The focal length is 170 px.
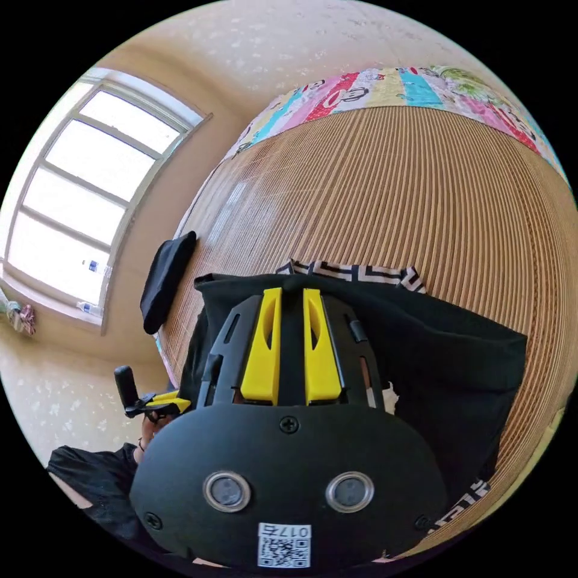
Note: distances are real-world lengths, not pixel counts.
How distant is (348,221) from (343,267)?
3.13 inches

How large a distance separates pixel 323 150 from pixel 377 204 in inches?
8.92

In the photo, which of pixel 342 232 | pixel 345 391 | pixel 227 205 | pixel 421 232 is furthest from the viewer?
pixel 227 205

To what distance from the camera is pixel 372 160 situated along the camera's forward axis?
0.740 ft

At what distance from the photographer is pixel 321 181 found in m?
0.28

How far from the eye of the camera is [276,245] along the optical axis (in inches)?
11.69

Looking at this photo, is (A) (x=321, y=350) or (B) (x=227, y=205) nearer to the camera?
(A) (x=321, y=350)

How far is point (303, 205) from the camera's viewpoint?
287 mm

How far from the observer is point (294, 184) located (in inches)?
12.47

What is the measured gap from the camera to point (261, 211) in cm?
35.8

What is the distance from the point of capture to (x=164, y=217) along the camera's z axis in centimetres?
102.3

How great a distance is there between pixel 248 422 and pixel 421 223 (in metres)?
0.26

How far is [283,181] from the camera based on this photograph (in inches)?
13.66

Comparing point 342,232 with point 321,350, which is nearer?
point 321,350

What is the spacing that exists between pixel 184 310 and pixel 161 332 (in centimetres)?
24.9

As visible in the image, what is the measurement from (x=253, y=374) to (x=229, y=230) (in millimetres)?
438

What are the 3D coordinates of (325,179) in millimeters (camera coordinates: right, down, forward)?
(67, -219, 273)

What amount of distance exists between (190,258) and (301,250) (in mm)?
469

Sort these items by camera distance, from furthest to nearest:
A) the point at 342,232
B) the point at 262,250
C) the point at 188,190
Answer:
the point at 188,190, the point at 262,250, the point at 342,232

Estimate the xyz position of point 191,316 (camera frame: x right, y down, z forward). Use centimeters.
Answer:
(-27.8, 5.9, 42.4)

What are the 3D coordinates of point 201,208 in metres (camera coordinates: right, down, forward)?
(-0.403, -0.391, 0.646)

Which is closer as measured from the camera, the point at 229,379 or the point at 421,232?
the point at 229,379

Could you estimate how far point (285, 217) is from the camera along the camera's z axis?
0.30 m
